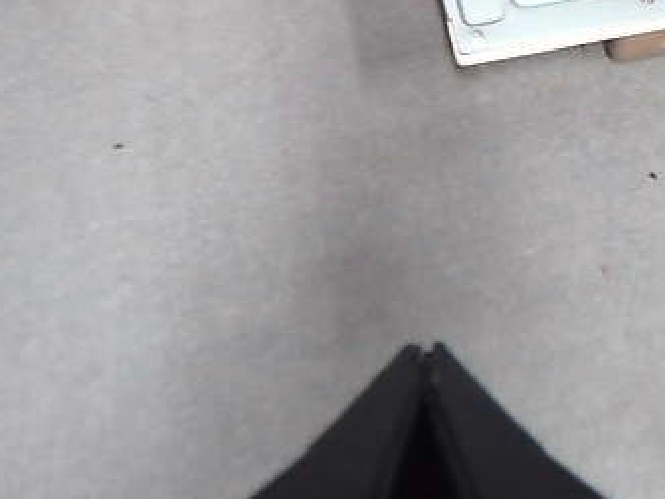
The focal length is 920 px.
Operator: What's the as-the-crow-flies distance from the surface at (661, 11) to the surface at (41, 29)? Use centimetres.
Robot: about 28.4 cm
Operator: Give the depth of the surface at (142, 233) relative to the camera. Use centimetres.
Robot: about 40.3 cm
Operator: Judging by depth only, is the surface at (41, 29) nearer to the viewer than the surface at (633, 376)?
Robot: no
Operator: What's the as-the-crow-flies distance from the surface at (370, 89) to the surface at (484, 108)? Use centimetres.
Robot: about 5.3 cm
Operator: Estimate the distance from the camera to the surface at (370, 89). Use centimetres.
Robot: about 41.6 cm
